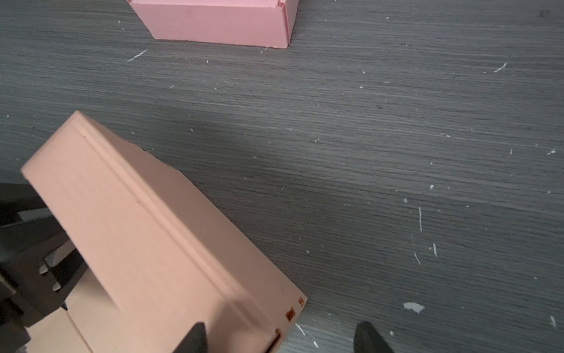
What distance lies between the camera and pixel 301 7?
0.881 ft

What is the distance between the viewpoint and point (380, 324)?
17.8 centimetres

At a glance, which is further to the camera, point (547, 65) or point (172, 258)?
point (547, 65)

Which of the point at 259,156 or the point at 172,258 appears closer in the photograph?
the point at 172,258

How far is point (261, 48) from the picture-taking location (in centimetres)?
26.3

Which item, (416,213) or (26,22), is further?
(26,22)

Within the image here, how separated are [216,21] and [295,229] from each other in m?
0.190

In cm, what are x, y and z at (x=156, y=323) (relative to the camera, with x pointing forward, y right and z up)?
(10.7, -5.1, -5.6)

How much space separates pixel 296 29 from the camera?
0.261m

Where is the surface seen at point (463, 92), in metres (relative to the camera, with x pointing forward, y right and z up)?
(0.215, 0.146, 0.063)

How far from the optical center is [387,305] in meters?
0.180

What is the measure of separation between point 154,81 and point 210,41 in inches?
2.69

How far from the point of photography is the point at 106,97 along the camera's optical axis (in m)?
0.279

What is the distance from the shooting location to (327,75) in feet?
0.790

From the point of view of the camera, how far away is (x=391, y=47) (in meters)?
0.238

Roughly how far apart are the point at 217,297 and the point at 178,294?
0.69 inches

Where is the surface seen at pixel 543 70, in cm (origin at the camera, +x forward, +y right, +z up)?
(20.9, 20.5, 7.8)

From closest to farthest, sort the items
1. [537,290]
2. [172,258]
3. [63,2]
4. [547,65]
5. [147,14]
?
[172,258] < [537,290] < [547,65] < [147,14] < [63,2]

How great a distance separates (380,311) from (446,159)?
11.6cm

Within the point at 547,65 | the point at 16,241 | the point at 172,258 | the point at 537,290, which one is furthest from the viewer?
the point at 547,65

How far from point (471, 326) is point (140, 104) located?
12.72 inches

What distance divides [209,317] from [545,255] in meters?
0.215

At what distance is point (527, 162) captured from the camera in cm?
19.2
